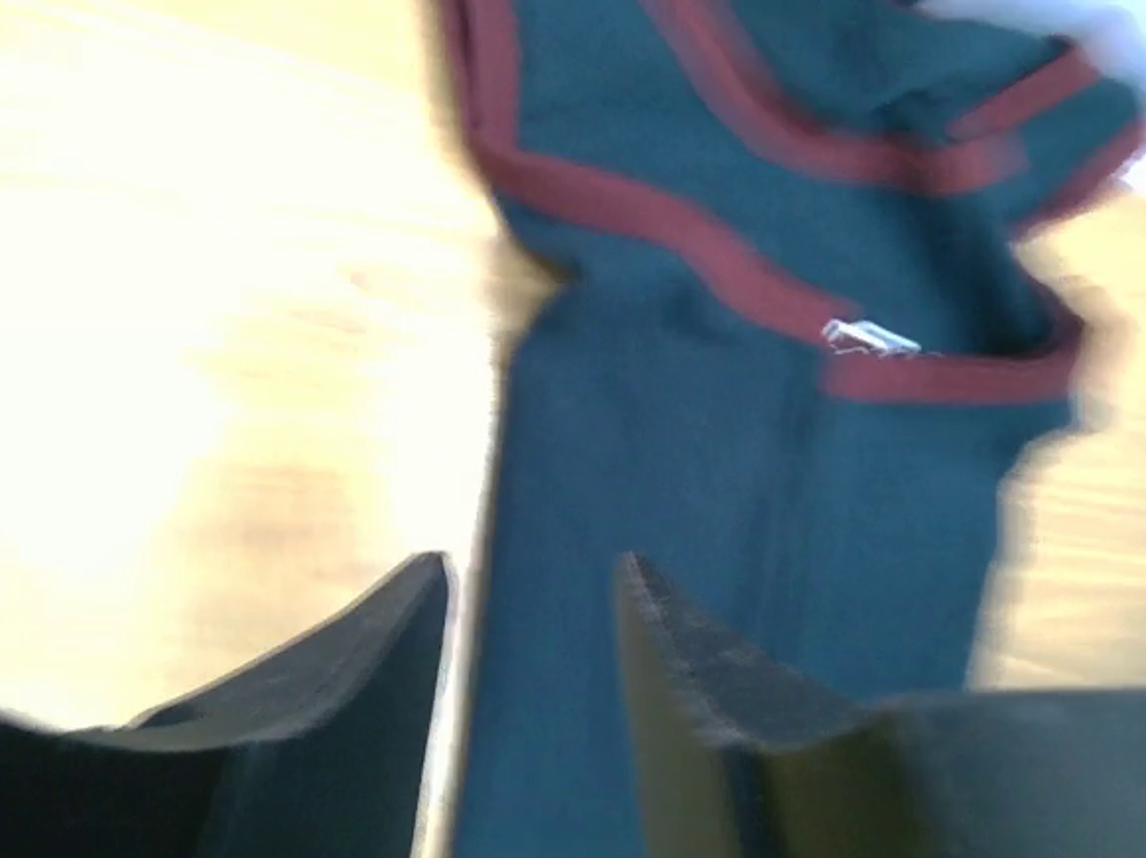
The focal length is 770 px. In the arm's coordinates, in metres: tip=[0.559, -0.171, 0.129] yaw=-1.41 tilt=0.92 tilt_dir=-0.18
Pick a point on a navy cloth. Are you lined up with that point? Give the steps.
Navy cloth: at (749, 176)
Spot straight below the gripper: (410, 522)
Offset right in the picture ~ 0.126 m
Offset up in the picture ~ 0.123 m
Picture right, in the arm's axes = (cos(yaw), sin(yaw)) = (cos(-1.41), sin(-1.41)) = (0.160, -0.987)
Picture up, in the arm's axes = (-sin(yaw), cos(yaw)) = (0.987, 0.160)
Move = offset right * picture right + offset up * picture up = 0.126 * (0.160, -0.987) + 0.123 * (0.987, 0.160) = (0.142, -0.105) m
New position = tip + move = (0.559, -0.171) + (0.142, -0.105) = (0.701, -0.276) m
Length of the move = sqrt(0.142**2 + (-0.105)**2) = 0.177 m
Lined up (within 0.02 m)? 0.177 >= 0.02, so no
